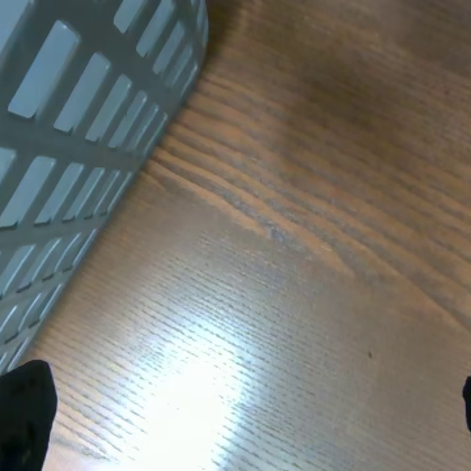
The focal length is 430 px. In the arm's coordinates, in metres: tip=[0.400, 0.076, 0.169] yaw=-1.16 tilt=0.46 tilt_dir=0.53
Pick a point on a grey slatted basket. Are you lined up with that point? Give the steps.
Grey slatted basket: pixel (9, 98)
Spot straight below the gripper: (271, 288)
Error right in the image: about -0.069 m
Error up in the image: about 0.070 m
Image right, in the arm's axes = (cos(yaw), sin(yaw)) = (cos(-1.16), sin(-1.16)) = (0.399, -0.917)
Image up, in the arm's axes = (-sin(yaw), cos(yaw)) = (0.917, 0.399)
Move = error right * image right + error up * image up = -0.069 * (0.399, -0.917) + 0.070 * (0.917, 0.399) = (0.037, 0.091) m
Goal = tip + move = (0.400, 0.076) + (0.037, 0.091) = (0.437, 0.167) m
Distance to move = sqrt(0.037^2 + 0.091^2) = 0.098 m
Lined up (within 0.02 m)? 0.098 >= 0.02, so no
